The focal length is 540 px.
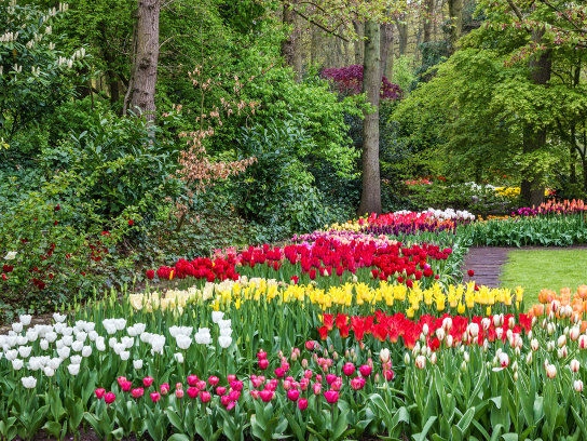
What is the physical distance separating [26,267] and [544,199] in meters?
12.8

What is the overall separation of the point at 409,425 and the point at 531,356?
0.73m

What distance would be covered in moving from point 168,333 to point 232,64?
1045 cm

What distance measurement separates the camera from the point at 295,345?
136 inches

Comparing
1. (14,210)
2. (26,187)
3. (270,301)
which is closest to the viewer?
(270,301)

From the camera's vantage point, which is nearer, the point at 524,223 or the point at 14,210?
the point at 14,210

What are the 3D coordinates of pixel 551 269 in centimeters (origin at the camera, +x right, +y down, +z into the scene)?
(378, 72, 787)

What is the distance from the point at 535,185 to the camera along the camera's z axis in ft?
41.1

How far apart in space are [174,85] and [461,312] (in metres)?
11.6

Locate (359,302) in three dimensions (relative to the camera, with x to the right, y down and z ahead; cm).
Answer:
(46, 56, 373)

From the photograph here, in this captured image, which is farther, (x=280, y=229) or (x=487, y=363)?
(x=280, y=229)

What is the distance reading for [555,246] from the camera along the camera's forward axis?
9.99m

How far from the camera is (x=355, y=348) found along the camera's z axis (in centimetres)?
325

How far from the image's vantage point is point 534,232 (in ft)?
33.3

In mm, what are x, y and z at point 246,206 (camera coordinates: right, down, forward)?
(-980, -282, 11272)

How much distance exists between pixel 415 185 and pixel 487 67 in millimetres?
4505

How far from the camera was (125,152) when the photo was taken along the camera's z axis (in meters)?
7.43

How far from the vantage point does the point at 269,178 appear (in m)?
11.3

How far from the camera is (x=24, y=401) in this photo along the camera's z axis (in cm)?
271

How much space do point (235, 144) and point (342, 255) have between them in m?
7.73

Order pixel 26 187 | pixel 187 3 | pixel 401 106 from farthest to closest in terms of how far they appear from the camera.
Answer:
pixel 401 106
pixel 187 3
pixel 26 187

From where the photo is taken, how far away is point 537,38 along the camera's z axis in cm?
1321

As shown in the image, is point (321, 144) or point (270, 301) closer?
point (270, 301)
